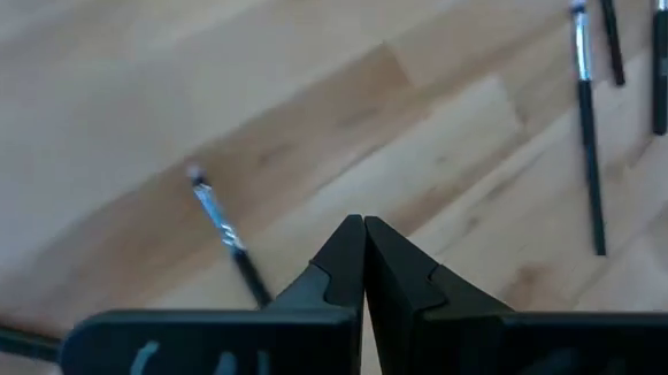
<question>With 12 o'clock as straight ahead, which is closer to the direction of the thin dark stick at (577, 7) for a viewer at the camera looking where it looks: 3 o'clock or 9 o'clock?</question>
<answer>3 o'clock</answer>
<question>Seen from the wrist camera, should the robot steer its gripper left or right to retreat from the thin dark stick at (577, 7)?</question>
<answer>Left</answer>
